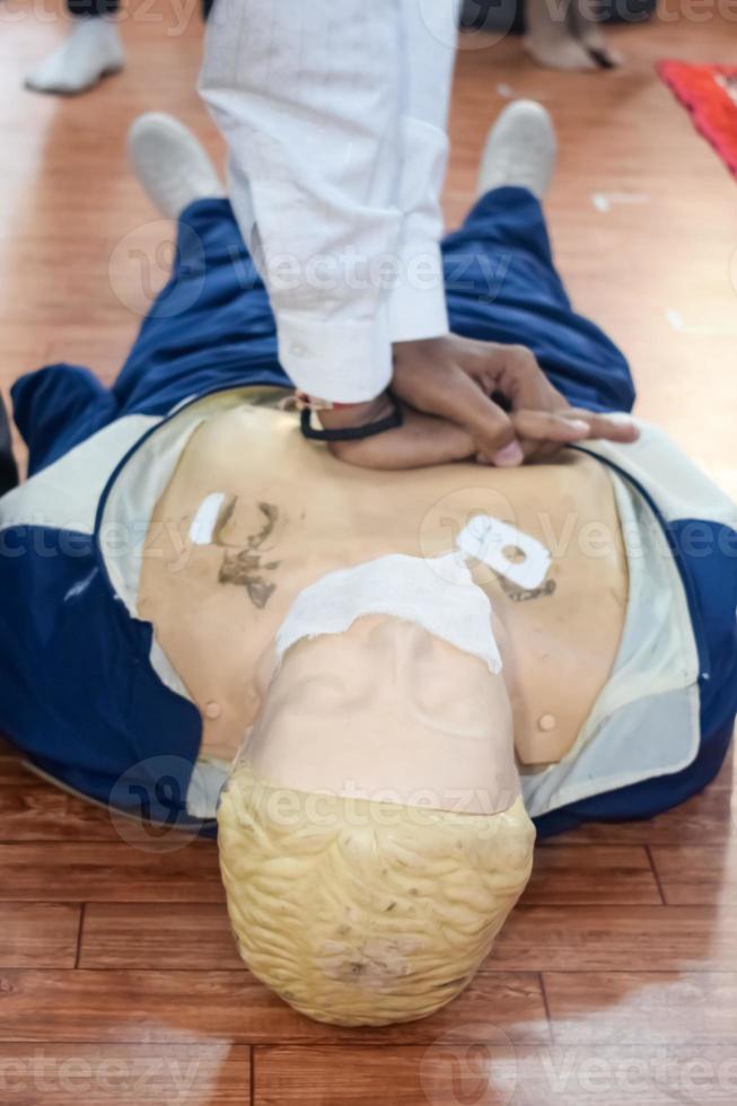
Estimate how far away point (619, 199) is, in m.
2.734
